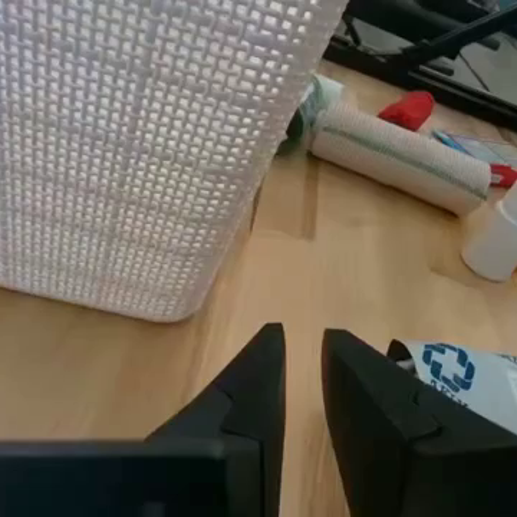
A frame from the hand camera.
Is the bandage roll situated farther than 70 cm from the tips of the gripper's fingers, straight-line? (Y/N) N
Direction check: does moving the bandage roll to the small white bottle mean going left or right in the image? right
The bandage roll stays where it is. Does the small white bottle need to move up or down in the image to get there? up
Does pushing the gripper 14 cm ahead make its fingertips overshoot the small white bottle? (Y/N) N
